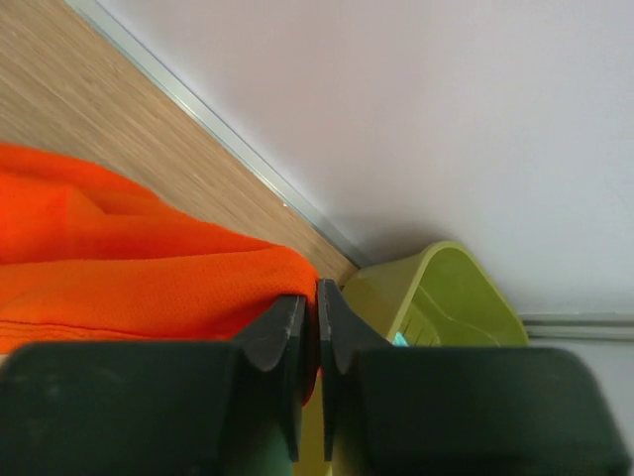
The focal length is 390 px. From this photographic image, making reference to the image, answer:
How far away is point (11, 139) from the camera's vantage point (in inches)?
14.14

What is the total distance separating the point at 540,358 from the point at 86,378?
0.039m

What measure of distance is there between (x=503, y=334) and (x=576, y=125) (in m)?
0.350

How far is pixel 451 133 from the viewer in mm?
382

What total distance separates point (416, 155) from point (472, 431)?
1.375ft

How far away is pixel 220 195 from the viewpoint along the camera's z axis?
0.481 m

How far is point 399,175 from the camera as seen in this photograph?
1.508ft

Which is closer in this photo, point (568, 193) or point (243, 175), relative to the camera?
point (568, 193)

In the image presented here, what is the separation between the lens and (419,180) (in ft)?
1.486

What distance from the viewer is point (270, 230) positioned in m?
0.518

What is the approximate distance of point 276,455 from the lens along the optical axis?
2.81 inches

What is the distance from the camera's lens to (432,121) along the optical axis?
1.248 feet

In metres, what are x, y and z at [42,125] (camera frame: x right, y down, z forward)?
(-0.271, -0.110, 0.376)

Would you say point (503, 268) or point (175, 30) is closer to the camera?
point (175, 30)

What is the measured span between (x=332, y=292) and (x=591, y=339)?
552mm

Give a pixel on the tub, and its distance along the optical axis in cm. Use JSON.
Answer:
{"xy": [436, 288], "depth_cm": 57.3}

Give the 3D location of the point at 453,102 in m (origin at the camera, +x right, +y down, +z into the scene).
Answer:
(0.124, -0.124, 0.355)

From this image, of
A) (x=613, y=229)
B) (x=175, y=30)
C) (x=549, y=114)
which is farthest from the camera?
(x=175, y=30)
